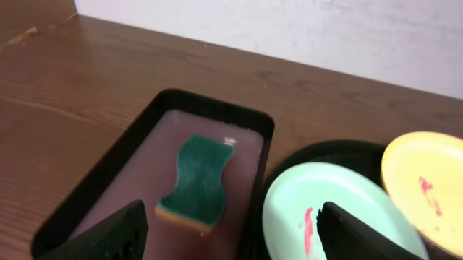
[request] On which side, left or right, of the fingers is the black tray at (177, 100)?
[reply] left
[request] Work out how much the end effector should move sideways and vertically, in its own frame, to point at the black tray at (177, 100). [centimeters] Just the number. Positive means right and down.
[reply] -9.1, 5.3
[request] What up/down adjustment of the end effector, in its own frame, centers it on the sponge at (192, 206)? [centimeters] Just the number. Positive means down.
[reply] 11.5
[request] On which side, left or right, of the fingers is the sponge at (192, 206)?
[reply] left
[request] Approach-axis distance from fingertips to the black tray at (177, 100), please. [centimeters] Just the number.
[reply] 29.9
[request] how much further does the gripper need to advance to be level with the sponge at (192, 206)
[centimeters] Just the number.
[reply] 12.2
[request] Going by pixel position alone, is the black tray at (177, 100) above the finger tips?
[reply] yes
